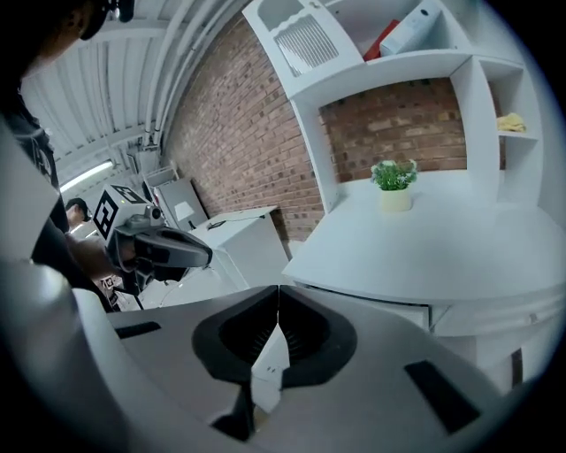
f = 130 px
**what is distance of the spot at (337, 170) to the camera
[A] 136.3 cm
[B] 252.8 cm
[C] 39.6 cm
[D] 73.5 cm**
D

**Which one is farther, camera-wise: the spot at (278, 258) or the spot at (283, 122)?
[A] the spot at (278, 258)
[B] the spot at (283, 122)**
A

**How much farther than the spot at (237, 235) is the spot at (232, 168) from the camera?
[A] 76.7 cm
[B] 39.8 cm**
B

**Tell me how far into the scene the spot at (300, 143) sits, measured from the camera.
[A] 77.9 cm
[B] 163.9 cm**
A

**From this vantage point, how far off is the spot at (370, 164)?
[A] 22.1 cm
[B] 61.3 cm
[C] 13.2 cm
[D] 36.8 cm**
B

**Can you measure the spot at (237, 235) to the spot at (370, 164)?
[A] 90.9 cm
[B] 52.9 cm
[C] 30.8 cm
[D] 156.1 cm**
A

